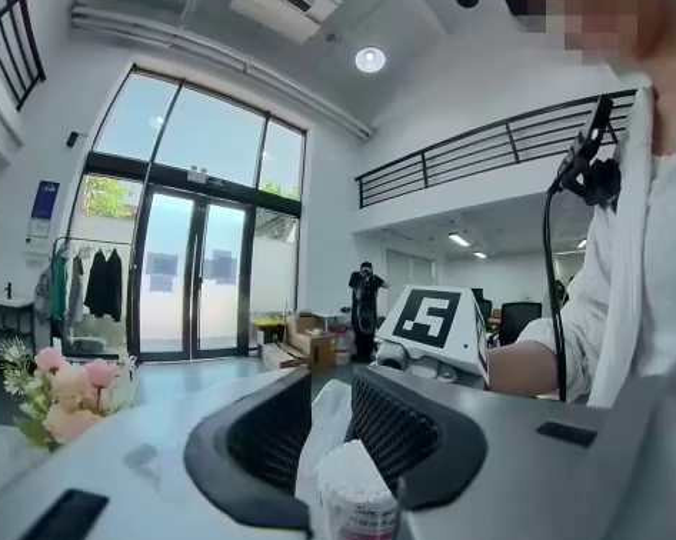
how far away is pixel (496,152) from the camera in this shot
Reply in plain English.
2.63 metres from the camera.
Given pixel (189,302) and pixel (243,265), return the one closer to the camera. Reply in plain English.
Pixel (189,302), by the look of it.
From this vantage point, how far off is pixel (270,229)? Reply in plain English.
It's about 3.58 metres away.
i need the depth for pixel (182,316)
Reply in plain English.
2.55 metres.
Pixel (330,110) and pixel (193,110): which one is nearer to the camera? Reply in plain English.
The closer one is pixel (193,110).
